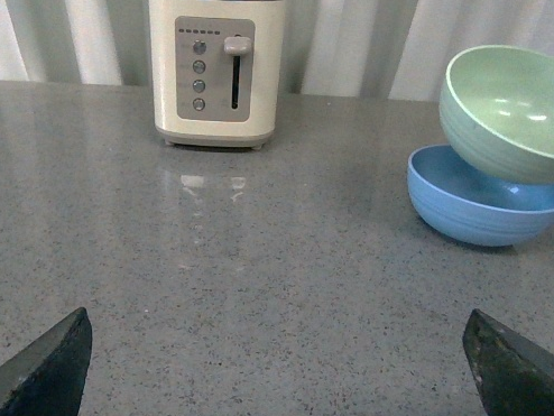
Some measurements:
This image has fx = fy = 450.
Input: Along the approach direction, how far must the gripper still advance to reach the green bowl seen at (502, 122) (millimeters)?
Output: That'd be 334 mm.
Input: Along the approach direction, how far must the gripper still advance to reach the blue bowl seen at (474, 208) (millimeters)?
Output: That'd be 234 mm.
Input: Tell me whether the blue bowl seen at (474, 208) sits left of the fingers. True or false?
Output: False.
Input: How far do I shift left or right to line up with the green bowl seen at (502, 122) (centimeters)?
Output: For the green bowl seen at (502, 122): 24.7 cm right.
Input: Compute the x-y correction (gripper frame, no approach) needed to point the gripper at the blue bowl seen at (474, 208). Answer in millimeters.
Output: The alignment correction needed for the blue bowl seen at (474, 208) in the gripper frame is 183 mm right and 90 mm down.
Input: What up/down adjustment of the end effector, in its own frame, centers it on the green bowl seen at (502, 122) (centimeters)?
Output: The up/down move of the end effector in its own frame that lines it up with the green bowl seen at (502, 122) is 5.1 cm down.
